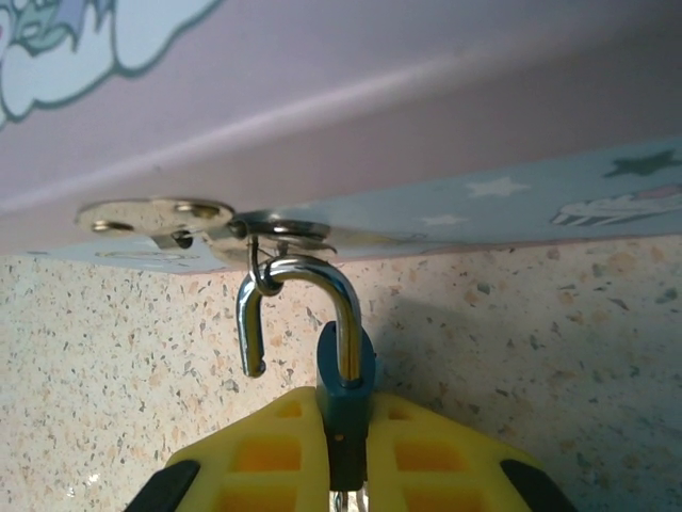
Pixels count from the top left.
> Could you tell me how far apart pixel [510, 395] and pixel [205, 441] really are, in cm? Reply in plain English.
It comes to 6.0 centimeters.
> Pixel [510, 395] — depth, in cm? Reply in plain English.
Depth: 8.5 centimeters.
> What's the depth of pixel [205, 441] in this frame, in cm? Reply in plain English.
Roughly 7.0 centimeters.
